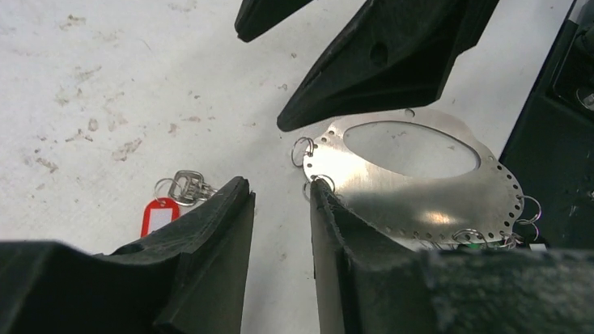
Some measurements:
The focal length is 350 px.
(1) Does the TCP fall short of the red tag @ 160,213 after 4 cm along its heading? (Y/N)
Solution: N
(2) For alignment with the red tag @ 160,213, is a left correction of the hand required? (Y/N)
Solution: Y
